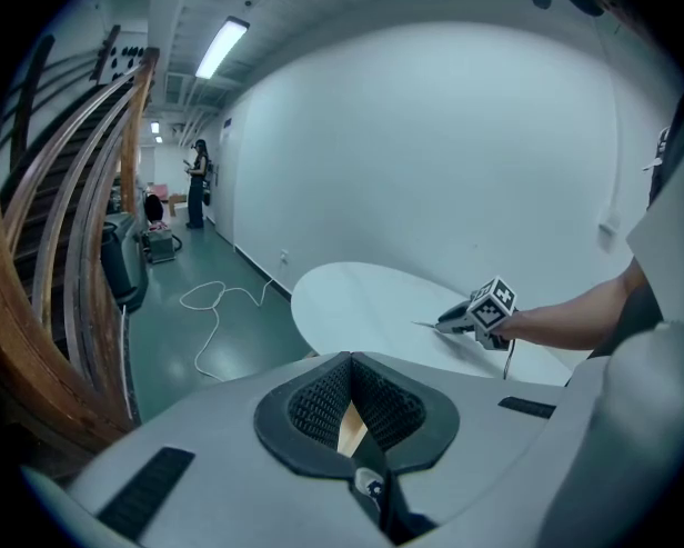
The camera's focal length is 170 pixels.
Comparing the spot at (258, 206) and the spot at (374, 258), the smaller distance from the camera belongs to the spot at (374, 258).
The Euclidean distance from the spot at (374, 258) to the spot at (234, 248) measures 6.8 feet.
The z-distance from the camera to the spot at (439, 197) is 2.0 feet.
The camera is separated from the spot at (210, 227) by 8.8 feet.
